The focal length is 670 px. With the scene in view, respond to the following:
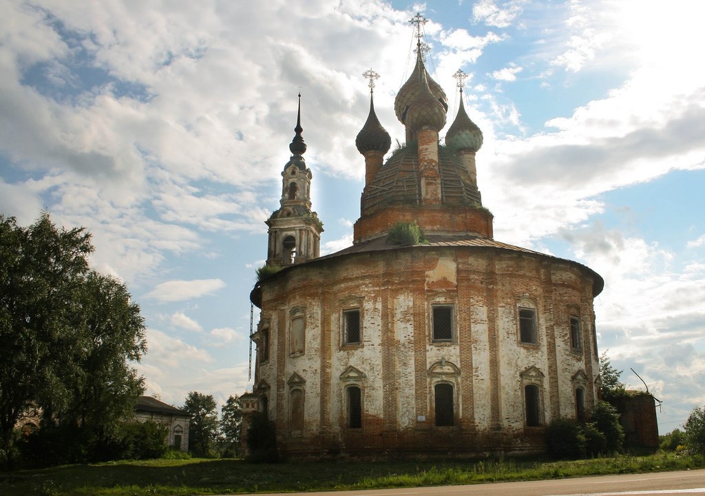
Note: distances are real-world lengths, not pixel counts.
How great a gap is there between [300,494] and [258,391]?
13.8 metres

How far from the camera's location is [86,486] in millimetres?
16109

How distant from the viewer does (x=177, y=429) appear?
4572cm

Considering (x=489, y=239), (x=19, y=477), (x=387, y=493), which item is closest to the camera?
(x=387, y=493)

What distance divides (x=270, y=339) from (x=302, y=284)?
10.6 ft

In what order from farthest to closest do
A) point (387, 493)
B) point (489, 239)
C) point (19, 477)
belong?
point (489, 239), point (19, 477), point (387, 493)

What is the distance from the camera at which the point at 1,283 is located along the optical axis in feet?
69.0

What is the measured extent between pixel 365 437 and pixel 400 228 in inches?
300

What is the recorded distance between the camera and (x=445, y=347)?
75.2 ft

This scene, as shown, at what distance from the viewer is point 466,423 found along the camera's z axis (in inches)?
869

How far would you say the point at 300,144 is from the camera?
43.9 meters

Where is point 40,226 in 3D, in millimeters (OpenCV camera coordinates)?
(-10734, -734, 22953)

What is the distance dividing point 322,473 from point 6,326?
10419 mm

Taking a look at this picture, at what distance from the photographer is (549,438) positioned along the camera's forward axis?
888 inches

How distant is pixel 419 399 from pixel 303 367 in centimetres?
487

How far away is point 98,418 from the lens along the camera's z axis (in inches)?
1108

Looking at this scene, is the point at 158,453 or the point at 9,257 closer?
the point at 9,257

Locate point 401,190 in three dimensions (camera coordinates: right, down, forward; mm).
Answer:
(2112, -2451, 28641)

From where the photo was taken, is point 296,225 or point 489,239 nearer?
point 489,239

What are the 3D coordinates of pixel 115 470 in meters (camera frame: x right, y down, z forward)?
(-7.88, 7.39, 22.17)

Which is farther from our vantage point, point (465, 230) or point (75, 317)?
point (465, 230)

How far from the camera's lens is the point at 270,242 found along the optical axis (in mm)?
40062

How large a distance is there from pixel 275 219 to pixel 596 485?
30022 millimetres
